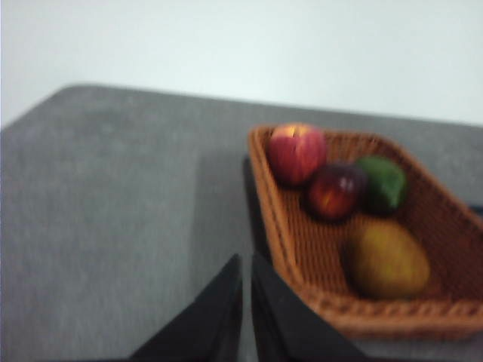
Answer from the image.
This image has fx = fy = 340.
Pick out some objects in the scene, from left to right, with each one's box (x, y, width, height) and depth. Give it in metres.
1. brown tray: [248, 126, 235, 213]; 0.317 m
2. red apple: [267, 124, 60, 62]; 0.369 m
3. red apple: [305, 163, 63, 58]; 0.330 m
4. yellow fruit: [346, 221, 84, 78]; 0.256 m
5. green avocado: [355, 155, 53, 61]; 0.356 m

